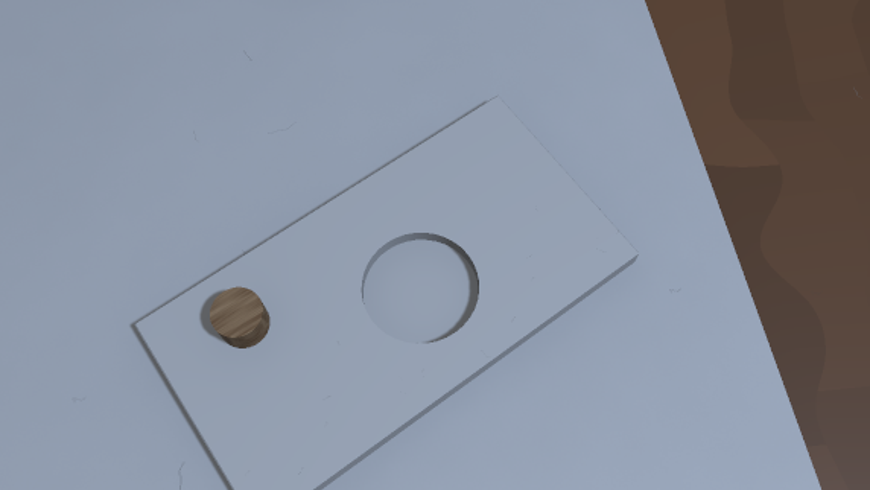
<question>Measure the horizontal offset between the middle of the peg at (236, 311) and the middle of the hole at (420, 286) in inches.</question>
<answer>About 2.3 inches.</answer>
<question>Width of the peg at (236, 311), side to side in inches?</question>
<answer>About 0.7 inches.</answer>
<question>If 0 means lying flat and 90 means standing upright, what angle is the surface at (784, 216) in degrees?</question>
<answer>About 0 degrees.</answer>
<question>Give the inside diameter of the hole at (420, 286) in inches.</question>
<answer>About 1.6 inches.</answer>
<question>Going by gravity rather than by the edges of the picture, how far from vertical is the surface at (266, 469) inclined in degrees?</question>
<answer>About 90 degrees.</answer>
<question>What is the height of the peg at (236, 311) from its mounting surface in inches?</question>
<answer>About 0.5 inches.</answer>
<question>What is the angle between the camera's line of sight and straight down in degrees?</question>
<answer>About 23 degrees.</answer>
